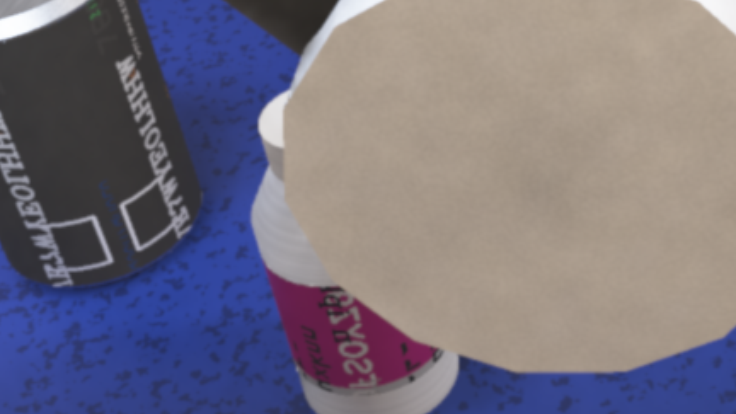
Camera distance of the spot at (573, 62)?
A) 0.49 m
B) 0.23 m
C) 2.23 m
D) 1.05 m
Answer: B) 0.23 m
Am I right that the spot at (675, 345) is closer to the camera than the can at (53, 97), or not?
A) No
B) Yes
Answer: B) Yes
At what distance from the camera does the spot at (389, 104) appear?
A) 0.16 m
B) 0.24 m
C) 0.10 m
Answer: B) 0.24 m
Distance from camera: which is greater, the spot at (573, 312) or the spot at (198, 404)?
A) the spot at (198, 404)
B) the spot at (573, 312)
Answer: A) the spot at (198, 404)
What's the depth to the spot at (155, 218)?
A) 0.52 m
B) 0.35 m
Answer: A) 0.52 m
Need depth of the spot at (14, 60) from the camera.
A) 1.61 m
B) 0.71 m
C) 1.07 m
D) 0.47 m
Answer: D) 0.47 m
